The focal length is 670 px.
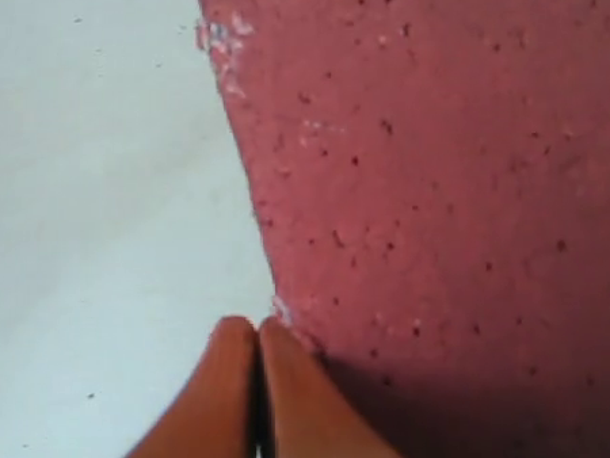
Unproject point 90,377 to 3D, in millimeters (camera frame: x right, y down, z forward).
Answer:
(-84, 58, 260)

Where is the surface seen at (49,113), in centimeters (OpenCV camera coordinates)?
(-11.5, -5.2, 29.0)

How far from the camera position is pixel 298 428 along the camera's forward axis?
81 mm

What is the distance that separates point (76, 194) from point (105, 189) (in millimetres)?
13

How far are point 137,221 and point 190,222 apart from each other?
2.3 centimetres

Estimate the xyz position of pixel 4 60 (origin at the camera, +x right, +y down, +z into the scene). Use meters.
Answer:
(-0.140, -0.079, 0.299)

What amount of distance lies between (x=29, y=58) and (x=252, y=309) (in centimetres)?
15.8

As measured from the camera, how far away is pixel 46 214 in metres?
0.278

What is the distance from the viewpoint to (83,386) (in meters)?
0.260

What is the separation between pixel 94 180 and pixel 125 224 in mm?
25

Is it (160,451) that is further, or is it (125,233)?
(125,233)

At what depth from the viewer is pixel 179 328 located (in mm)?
261

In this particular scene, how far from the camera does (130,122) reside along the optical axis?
28.5 cm

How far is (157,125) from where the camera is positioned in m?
0.283

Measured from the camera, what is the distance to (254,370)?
0.097 meters

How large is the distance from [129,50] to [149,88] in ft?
0.073

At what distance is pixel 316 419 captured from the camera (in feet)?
0.273

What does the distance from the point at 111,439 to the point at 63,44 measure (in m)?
0.175

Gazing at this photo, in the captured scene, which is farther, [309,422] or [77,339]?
[77,339]

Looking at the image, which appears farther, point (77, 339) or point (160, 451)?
point (77, 339)

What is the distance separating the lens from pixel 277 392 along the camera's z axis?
0.294ft
